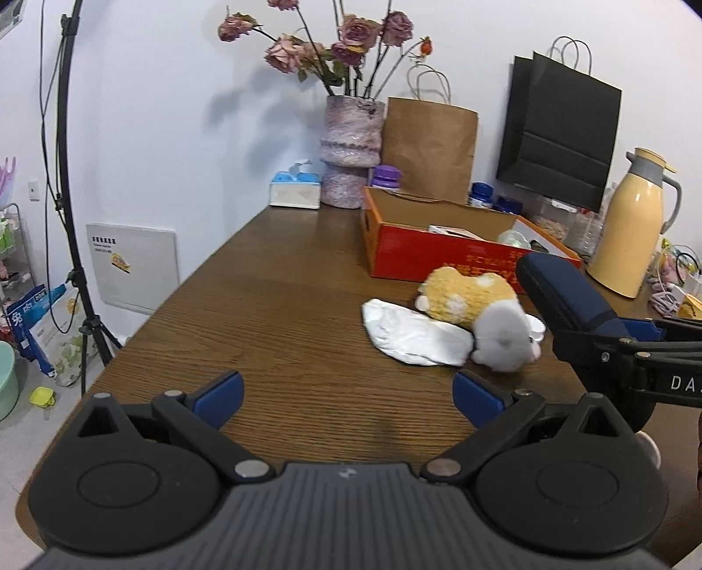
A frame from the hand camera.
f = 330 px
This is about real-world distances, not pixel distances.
range point 503,246 to point 200,189 = 768 mm
the table at pixel 272,307 observed depth = 331 mm
point 200,189 distance from viewpoint = 802 mm
point 598,349 ↔ the table at pixel 272,307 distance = 288 mm
viewer distance to point 598,349 = 128 mm
estimated depth of point 333,103 = 577 mm
depth of point 94,283 = 989 mm
camera depth of point 542,194 = 612 mm
